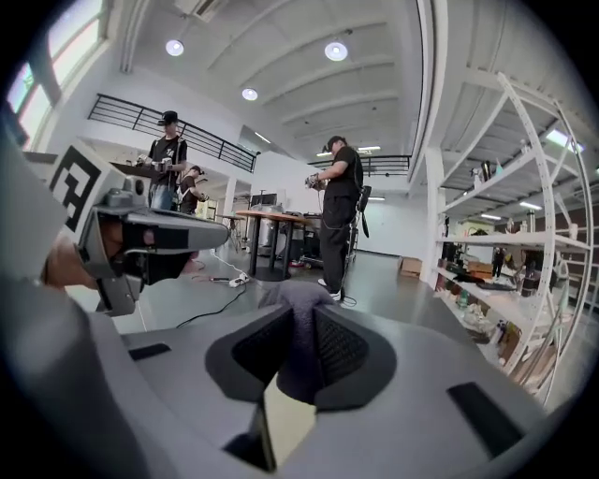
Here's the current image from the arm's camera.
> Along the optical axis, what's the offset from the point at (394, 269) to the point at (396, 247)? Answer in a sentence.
The difference in camera distance, the point at (396, 247) minus the point at (394, 269), is 2.16 m.
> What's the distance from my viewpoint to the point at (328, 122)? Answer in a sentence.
The distance between the lens and the point at (328, 122) is 5.27 m.
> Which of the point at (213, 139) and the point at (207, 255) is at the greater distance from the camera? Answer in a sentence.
Seen from the camera, of the point at (213, 139) and the point at (207, 255) the further one is the point at (213, 139).
